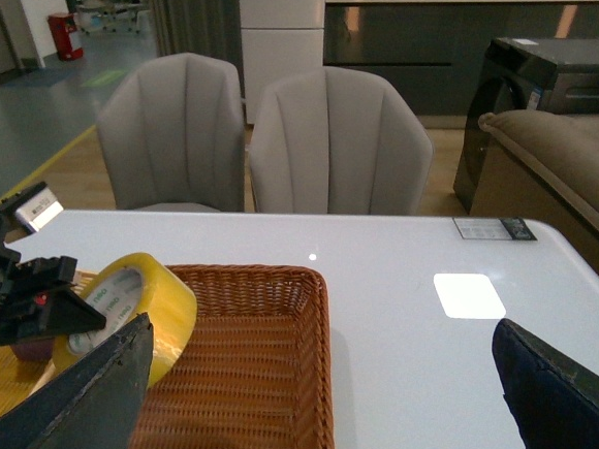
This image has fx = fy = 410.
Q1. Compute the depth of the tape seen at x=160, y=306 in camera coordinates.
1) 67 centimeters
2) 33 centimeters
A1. 2)

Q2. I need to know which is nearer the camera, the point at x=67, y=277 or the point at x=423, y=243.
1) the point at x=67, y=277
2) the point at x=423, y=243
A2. 1)

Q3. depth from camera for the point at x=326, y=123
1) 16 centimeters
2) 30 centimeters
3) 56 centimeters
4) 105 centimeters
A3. 4)

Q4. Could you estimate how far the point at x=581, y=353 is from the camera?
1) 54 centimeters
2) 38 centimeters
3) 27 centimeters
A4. 1)

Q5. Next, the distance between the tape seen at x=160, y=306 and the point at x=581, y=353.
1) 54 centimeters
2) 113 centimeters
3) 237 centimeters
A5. 1)

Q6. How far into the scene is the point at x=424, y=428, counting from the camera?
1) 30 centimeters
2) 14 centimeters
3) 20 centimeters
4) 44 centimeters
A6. 4)

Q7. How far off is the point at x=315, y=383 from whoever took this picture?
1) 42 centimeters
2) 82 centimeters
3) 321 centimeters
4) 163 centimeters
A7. 1)

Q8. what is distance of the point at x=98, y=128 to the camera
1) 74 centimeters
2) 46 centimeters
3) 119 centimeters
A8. 3)

